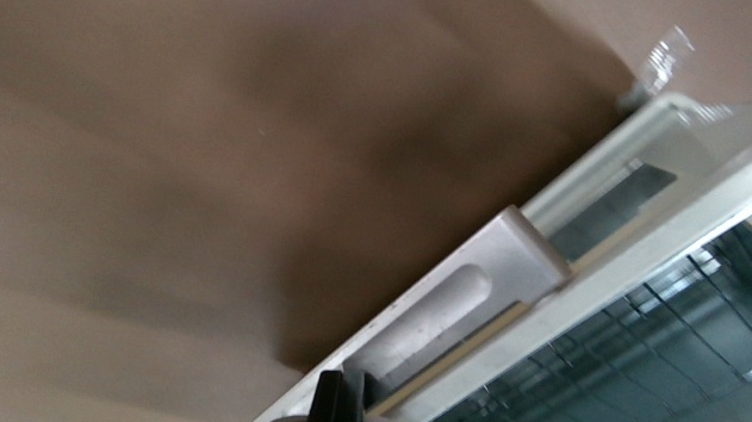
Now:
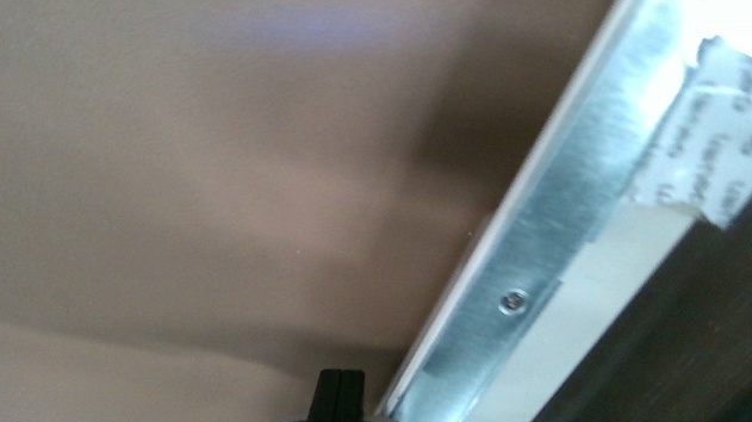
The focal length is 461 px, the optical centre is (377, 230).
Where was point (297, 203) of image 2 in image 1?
out of view
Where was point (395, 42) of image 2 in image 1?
out of view
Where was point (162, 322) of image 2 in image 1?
[92, 31]
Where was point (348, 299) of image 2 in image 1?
[244, 54]
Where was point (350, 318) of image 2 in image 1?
[242, 70]
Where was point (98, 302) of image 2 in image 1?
out of view
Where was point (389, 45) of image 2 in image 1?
out of view
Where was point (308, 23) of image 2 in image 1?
out of view
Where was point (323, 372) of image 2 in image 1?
on the gripper
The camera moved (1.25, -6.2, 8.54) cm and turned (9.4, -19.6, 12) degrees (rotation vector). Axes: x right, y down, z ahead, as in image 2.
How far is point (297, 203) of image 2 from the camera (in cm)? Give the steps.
In image 1: out of view, so can't triangulate
Depth: about 13.5 cm
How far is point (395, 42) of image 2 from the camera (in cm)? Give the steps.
In image 1: out of view, so can't triangulate
Depth: about 11.4 cm
